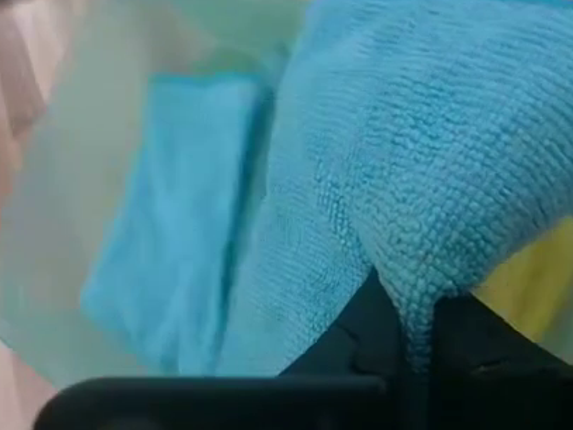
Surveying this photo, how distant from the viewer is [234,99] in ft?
0.814

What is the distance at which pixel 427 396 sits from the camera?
78mm

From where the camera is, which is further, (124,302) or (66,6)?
(66,6)

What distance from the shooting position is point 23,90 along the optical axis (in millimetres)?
377

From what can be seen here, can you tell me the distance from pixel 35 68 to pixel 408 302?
380 mm

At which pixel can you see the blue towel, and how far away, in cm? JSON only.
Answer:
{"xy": [410, 265], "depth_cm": 8.5}

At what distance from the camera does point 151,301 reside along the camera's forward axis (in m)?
0.261

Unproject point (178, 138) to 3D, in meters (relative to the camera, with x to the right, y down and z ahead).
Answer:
(-0.059, -0.043, 0.266)

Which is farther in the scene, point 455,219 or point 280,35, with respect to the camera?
point 280,35

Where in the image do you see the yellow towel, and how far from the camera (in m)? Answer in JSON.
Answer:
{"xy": [535, 279], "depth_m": 0.162}

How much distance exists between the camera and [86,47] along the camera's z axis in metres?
0.347

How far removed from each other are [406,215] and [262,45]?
0.206m

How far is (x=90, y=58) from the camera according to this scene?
13.50 inches

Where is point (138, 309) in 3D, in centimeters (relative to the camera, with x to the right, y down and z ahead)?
(-7.9, 5.2, 26.5)

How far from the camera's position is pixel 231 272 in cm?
23.9

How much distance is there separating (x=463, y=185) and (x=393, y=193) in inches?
0.60

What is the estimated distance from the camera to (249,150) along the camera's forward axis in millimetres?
242

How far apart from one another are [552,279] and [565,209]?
0.095 m

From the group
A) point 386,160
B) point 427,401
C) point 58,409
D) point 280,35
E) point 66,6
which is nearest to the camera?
point 58,409
